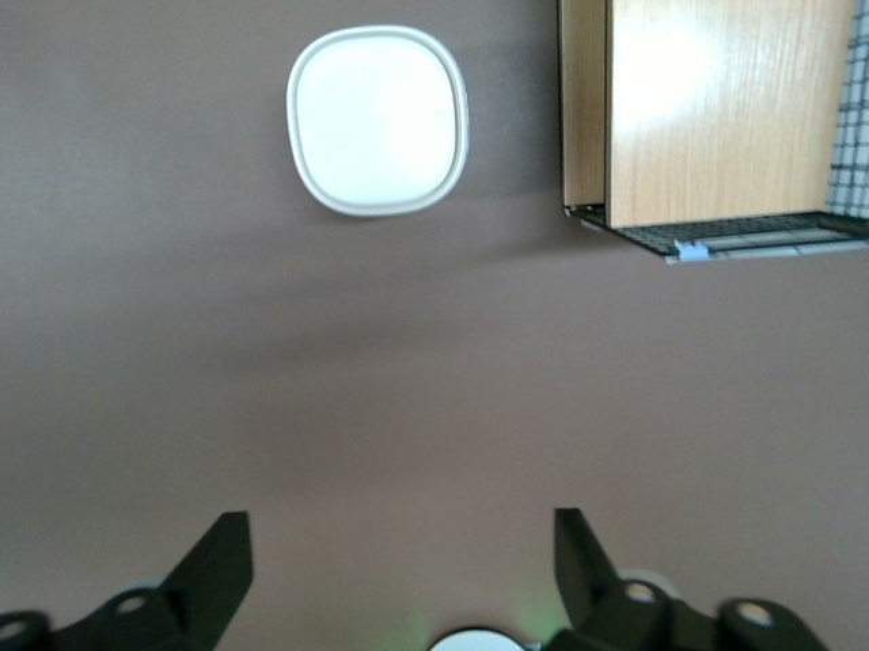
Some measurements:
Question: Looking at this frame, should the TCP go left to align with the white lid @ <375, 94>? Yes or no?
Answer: yes

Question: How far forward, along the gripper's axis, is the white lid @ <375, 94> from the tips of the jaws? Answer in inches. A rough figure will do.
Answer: 10 in from the fingertips.

